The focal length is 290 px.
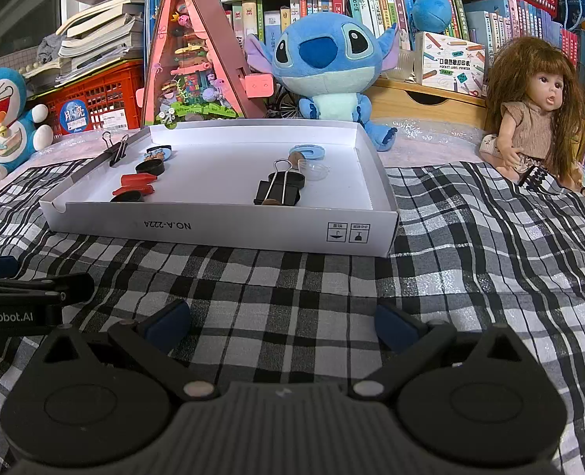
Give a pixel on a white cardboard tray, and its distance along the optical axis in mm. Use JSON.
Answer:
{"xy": [226, 231], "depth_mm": 182}

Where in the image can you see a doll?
[534, 104]

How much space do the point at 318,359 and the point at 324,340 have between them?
11 mm

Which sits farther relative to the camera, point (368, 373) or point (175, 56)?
point (175, 56)

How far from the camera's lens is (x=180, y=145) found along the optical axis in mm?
353

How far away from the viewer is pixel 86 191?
248 mm

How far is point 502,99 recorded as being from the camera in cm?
31.2

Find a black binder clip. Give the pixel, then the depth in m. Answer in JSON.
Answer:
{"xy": [279, 190], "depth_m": 0.231}

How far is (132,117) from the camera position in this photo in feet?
1.453

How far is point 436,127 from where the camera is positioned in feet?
1.309

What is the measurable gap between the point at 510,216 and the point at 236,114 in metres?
0.347

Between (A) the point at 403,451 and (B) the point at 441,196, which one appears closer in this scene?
(A) the point at 403,451

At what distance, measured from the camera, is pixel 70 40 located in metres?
0.339

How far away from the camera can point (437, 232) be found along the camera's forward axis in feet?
0.642

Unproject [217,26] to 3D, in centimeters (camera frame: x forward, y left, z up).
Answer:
(31.2, 10.0, 28.8)

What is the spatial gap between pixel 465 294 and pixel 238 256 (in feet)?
0.473

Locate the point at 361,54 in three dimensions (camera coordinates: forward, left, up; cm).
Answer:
(29.2, -8.4, 21.8)

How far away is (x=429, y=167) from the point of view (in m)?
0.296

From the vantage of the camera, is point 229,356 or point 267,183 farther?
point 267,183

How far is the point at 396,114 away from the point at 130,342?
459mm
